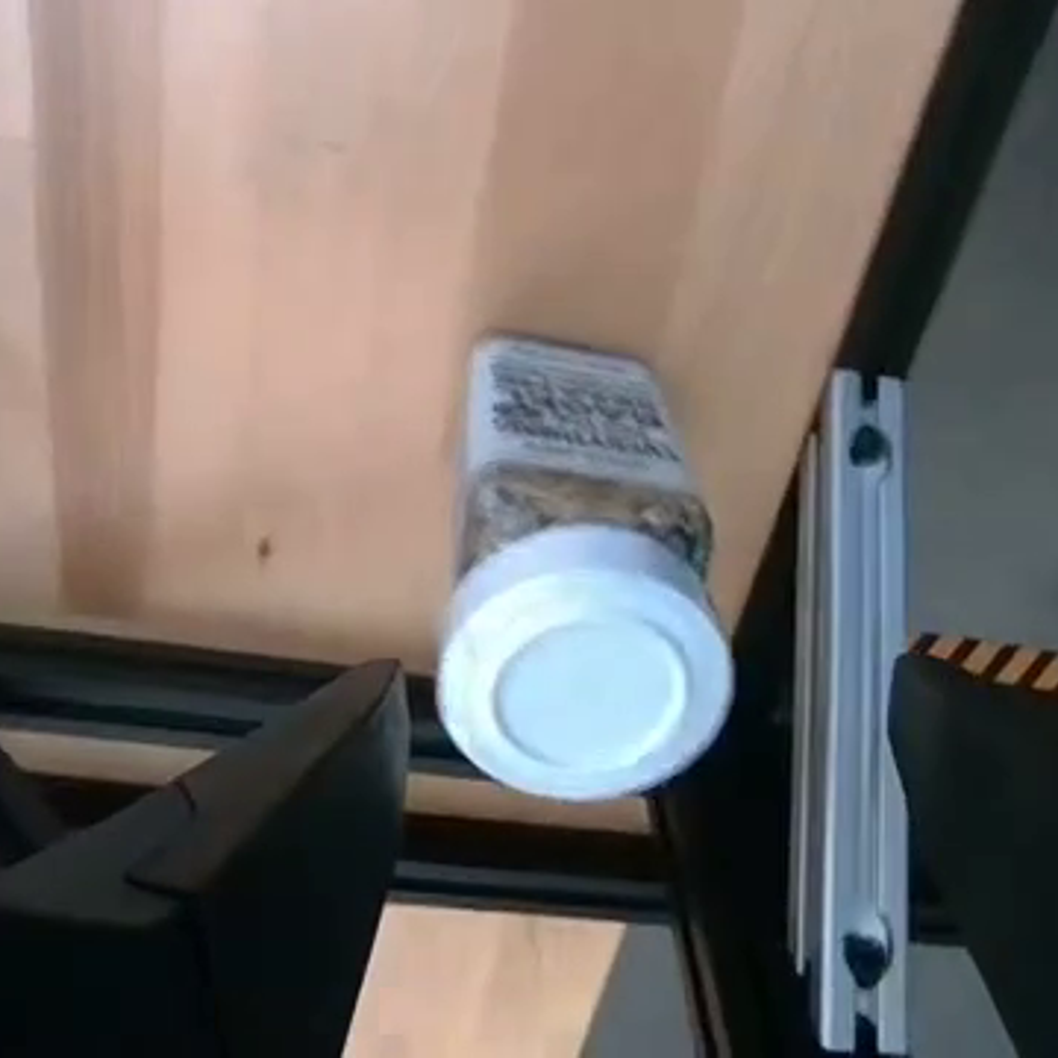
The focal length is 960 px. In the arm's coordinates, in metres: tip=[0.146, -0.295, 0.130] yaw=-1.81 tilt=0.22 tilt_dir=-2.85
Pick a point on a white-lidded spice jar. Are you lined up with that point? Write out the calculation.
White-lidded spice jar: at (586, 659)
Where the gripper would land: (596, 553)
Offset right in the image ≈ -0.002 m
Offset up in the image ≈ -0.014 m
Image right, in the arm's axes = (cos(yaw), sin(yaw)) = (cos(-1.81), sin(-1.81)) = (-0.237, -0.972)
Image up, in the arm's axes = (-sin(yaw), cos(yaw)) = (0.972, -0.237)
Move = offset right × image right + offset up × image up = -0.002 × (-0.237, -0.972) + (-0.014) × (0.972, -0.237) = (-0.013, 0.005) m
Target = tip + move = (0.146, -0.295) + (-0.013, 0.005) = (0.133, -0.290) m
Distance to move = √((-0.013)² + 0.005²) = 0.014 m
Lined up (within 0.02 m)? 0.014 < 0.02, so yes
